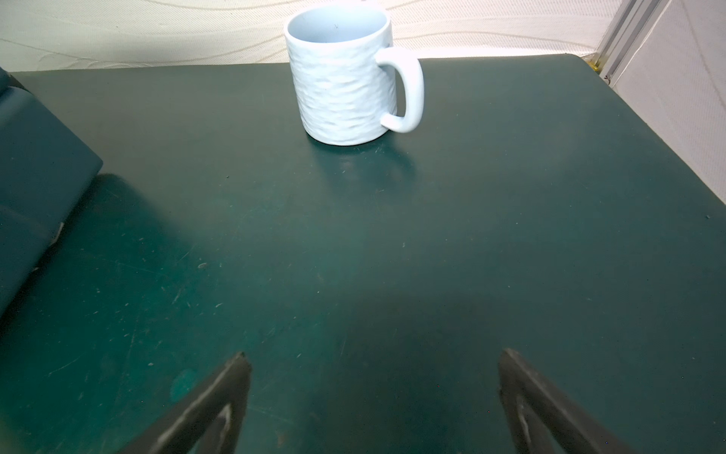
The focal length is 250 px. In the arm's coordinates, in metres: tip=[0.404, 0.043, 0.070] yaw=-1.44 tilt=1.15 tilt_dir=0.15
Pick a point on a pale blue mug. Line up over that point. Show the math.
Pale blue mug: pixel (341, 78)
Going straight down, the gripper lands at: (372, 394)
Error right in the picture: about -0.024 m
Error up in the picture: about 0.204 m
Picture right, in the arm's axes = (cos(yaw), sin(yaw)) = (cos(-1.44), sin(-1.44)) = (0.130, -0.991)
Picture up, in the arm's axes = (-sin(yaw), cos(yaw)) = (0.991, 0.130)
Move = error right * picture right + error up * picture up = -0.024 * (0.130, -0.991) + 0.204 * (0.991, 0.130) = (0.199, 0.050) m
Goal = tip + move = (0.404, 0.043) + (0.199, 0.050) = (0.603, 0.093) m
Length of the move = sqrt(0.199^2 + 0.050^2) = 0.205 m
Already lined up (within 0.02 m)? 0.205 >= 0.02, so no
